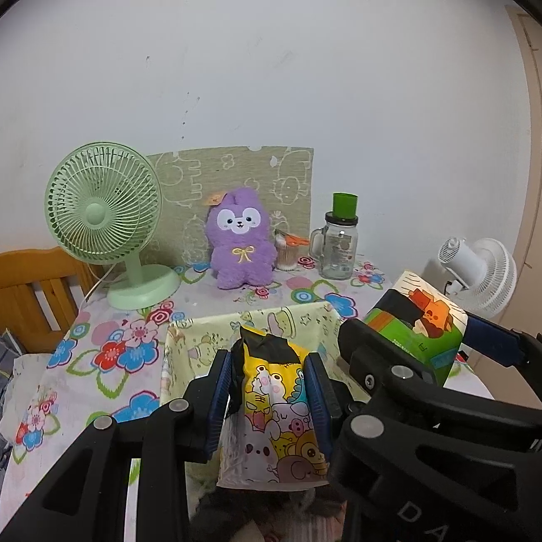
Query: The white fan seen at (484, 268) is fixed in place. Closer to the camera or farther from it: which way does the green desk fan seen at (104, 191) have to go to reach it?
Result: farther
Query: Is the width of the purple plush smaller than 200 millimetres?
Result: Yes
Query: The green desk fan seen at (104, 191) is fixed in place; which horizontal direction should the green lid be shifted to reach it?
Result: left
Query: Toward the green lid: must the purple plush shift left or right in the frame?
Result: right
